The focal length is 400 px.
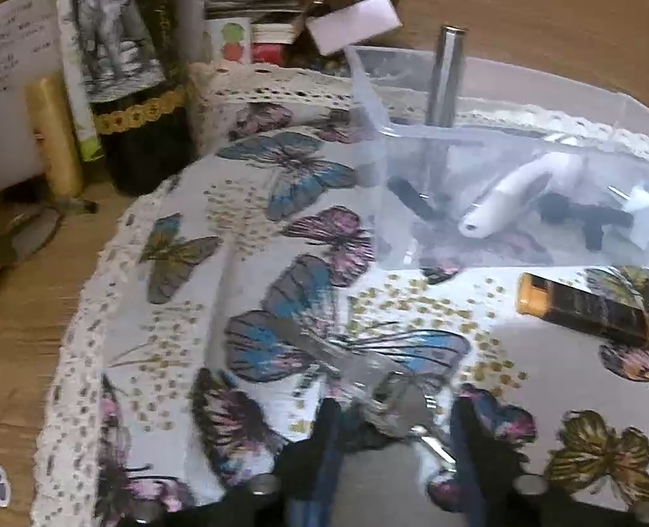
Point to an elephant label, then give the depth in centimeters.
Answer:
(124,56), 19.1 centimeters

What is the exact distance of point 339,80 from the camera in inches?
11.55

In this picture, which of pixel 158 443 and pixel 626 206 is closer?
pixel 158 443

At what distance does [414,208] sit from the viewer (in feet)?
0.53

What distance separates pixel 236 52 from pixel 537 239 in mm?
247

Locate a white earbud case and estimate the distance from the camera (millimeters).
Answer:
(504, 196), 155 millimeters

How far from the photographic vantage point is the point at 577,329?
158mm

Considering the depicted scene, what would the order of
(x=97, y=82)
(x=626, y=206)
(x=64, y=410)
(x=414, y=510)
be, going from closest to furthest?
(x=414, y=510) → (x=64, y=410) → (x=626, y=206) → (x=97, y=82)

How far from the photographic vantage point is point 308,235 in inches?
7.95

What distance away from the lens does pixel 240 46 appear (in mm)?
264

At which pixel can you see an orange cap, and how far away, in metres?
[532, 296], 0.161 metres

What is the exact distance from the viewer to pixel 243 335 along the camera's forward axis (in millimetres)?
155

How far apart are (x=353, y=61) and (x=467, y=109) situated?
0.16 m

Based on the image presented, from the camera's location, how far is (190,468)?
11.1cm

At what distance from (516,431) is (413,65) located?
248 mm

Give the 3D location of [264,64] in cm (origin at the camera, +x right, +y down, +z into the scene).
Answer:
(-5.1, -15.2, 27.5)

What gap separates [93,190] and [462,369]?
285mm

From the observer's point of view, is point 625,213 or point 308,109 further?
point 308,109

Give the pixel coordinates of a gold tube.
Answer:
(53,132)

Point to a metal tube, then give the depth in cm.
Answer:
[448,74], 17.5 cm

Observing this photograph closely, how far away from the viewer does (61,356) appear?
0.500ft

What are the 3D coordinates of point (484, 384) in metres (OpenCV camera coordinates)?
(0.061, 0.046, 0.139)
